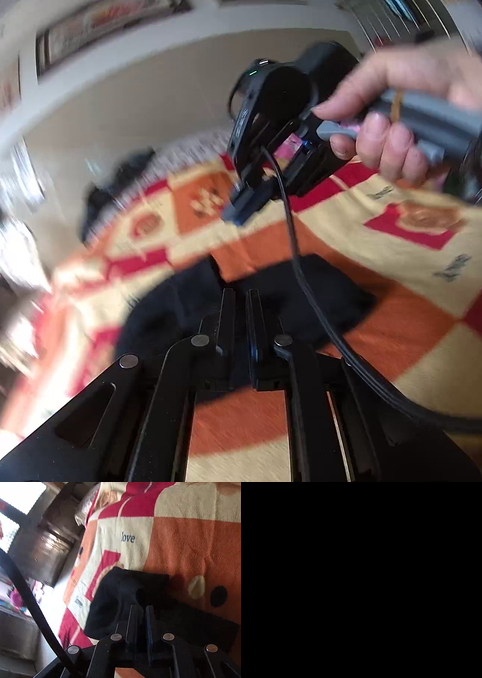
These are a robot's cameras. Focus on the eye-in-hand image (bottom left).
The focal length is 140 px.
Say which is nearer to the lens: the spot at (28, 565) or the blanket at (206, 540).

the blanket at (206, 540)

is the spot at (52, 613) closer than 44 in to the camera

no

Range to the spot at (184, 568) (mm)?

~218 mm

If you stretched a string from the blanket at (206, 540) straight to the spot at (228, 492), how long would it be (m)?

~0.101 m

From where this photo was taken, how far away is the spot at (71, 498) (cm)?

~212.3 cm

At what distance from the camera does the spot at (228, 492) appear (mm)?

~140 mm

